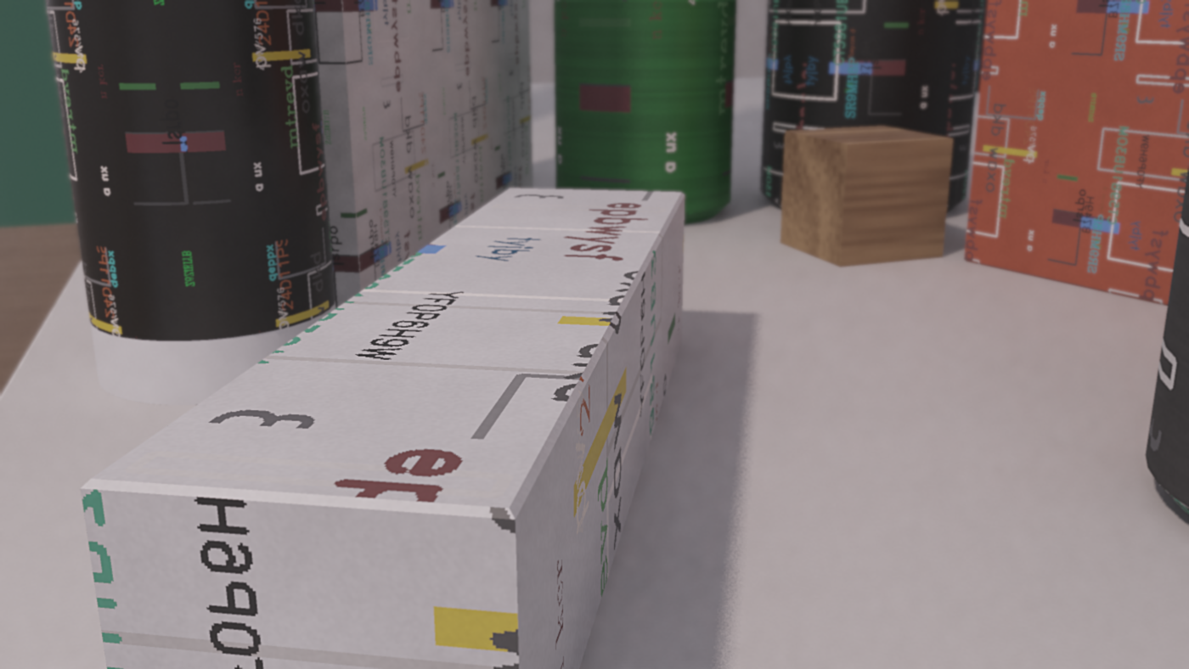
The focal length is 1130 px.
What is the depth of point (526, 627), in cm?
11.7
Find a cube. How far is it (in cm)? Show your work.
Pixel: (865, 194)
Edge pixels: (782, 192), (946, 200)
Size in pixels = √((946 - 782)² + (200 - 192)²) = 164 px
Physical size ≈ 5.7 cm
Distance = focal length · physical size / size in pixels = 1130 · 5.7 / 164 = 39.3 cm
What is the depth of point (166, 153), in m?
0.237
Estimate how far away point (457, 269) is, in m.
0.206
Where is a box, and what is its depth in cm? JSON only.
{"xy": [411, 459], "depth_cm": 12.2}
